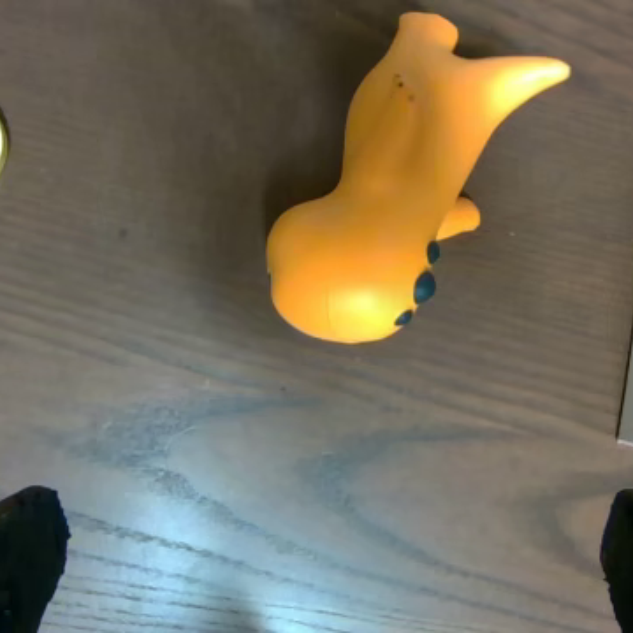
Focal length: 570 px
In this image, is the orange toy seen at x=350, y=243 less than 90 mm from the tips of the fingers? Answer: no
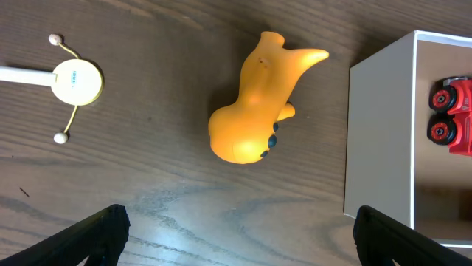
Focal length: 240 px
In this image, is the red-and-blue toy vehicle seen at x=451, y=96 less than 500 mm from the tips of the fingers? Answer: yes
